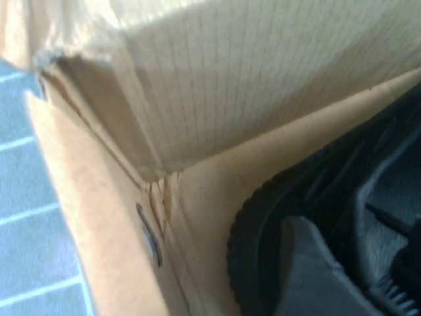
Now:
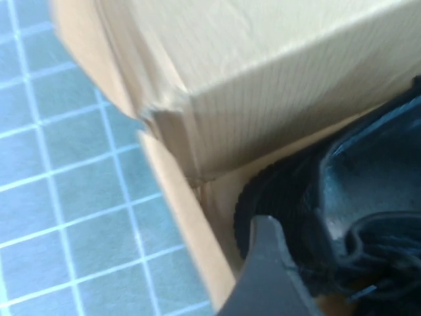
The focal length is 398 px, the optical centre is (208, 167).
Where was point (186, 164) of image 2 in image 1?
[138, 150]
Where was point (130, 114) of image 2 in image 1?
[13, 59]
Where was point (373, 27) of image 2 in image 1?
out of view
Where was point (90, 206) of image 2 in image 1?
[15, 202]
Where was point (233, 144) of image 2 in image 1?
[204, 123]
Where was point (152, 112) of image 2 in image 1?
[55, 59]
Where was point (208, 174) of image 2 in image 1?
[172, 164]
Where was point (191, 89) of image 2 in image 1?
[125, 22]
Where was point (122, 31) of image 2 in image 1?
out of view
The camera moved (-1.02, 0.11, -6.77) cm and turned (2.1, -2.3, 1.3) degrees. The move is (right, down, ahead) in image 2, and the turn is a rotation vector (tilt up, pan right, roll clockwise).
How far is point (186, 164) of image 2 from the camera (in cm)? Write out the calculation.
Same point in image 1: (138, 150)
Lens distortion: small
With the camera's turn undone = (138, 150) rotated by (-2.1, 2.3, -1.3) degrees = (154, 166)
Parallax in x = 154 - 186 = -32 px
Pixels from centre = 154 - 208 = -54 px
Depth = (focal length * move right - pixels from centre * move ahead) / parallax = (398 * (-1.02) - (-54) * (-6.77)) / (-32) = (-405.96 - 365.58) / (-32) = -771.54 / (-32) = 24.1 cm
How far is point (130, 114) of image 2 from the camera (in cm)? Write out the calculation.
Same point in image 1: (13, 59)
Lens distortion: small
With the camera's turn undone = (13, 59) rotated by (-2.1, 2.3, -1.3) degrees = (32, 80)
Parallax in x = 32 - 130 = -98 px
Pixels from centre = 32 - 208 = -176 px
Depth = (focal length * move right - pixels from centre * move ahead) / parallax = (398 * (-1.02) - (-176) * (-6.77)) / (-98) = (-405.96 - 1191.52) / (-98) = -1597.48 / (-98) = 16.3 cm
